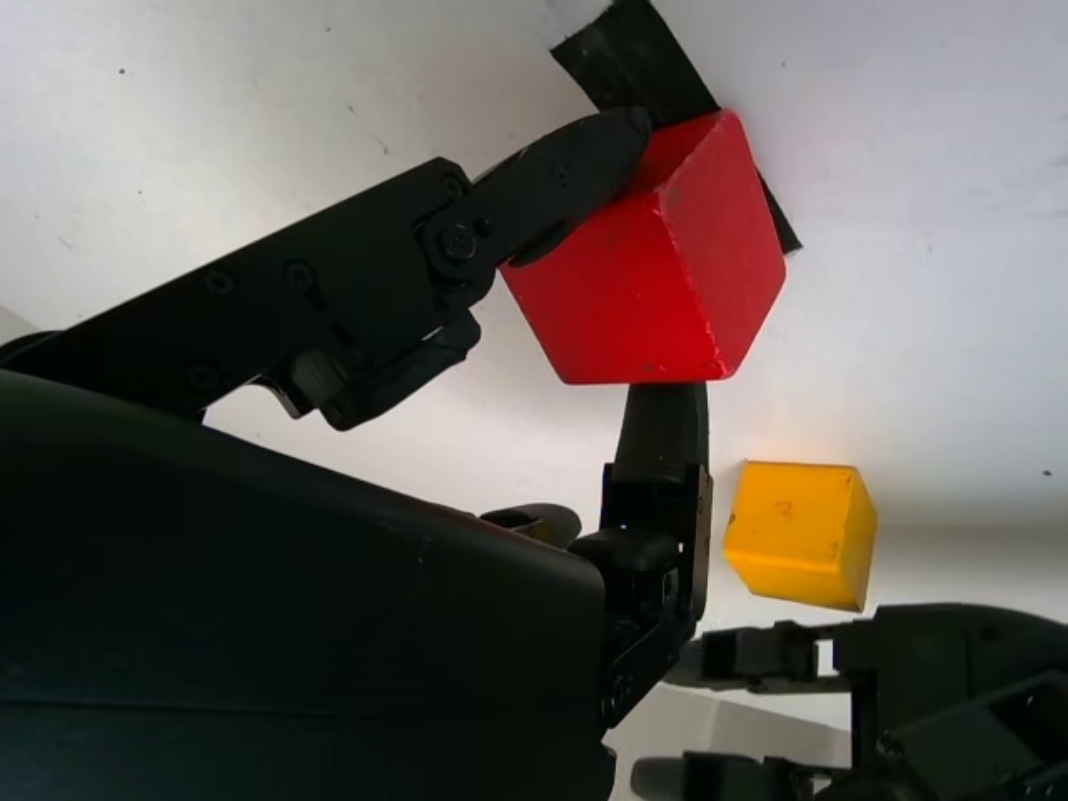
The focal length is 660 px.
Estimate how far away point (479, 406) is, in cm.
35.6
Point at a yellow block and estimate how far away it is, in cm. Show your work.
Location: (798, 543)
Edge pixels: (729, 518), (873, 542)
Size in pixels = √((873 − 729)² + (542 − 518)²) = 146 px
Real size ≈ 6.3 cm
Depth = focal length × real size ÷ size in pixels = 660 × 6.3 ÷ 146 = 28.5 cm
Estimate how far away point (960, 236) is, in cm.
16.8
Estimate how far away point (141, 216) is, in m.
0.318
